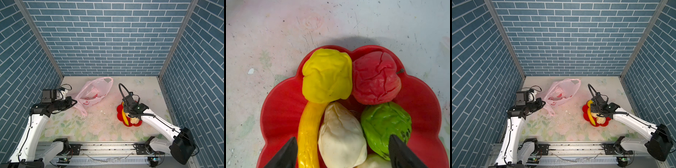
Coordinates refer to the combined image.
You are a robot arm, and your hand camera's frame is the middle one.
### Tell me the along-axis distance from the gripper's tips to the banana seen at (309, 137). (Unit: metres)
0.049m

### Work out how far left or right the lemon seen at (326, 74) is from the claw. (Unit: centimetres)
Left by 1.5cm

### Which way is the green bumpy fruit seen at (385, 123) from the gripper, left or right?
Right

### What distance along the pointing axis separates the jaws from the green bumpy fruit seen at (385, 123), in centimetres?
4.7cm

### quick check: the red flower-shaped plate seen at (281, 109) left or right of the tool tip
Left

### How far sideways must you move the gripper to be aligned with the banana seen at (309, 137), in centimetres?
Left by 4.2cm

